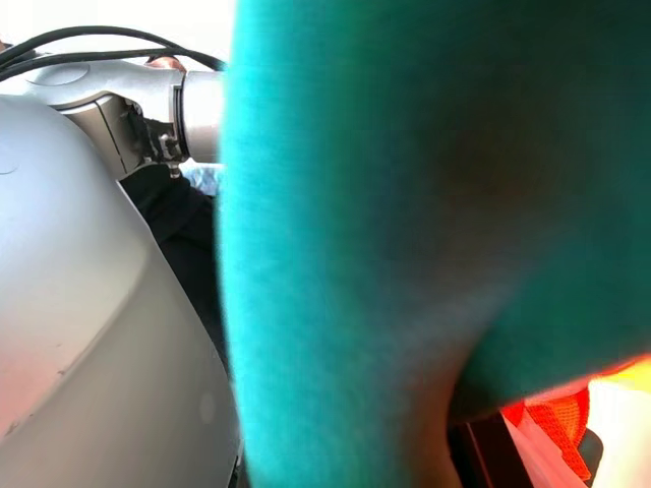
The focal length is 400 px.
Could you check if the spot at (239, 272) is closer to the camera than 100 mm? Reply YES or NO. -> YES.
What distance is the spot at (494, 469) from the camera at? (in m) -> The spot at (494, 469) sits about 0.062 m away.
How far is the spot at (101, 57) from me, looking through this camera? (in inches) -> 11.0 in.
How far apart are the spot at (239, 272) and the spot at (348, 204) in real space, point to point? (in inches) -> Somewhere around 0.7 in.
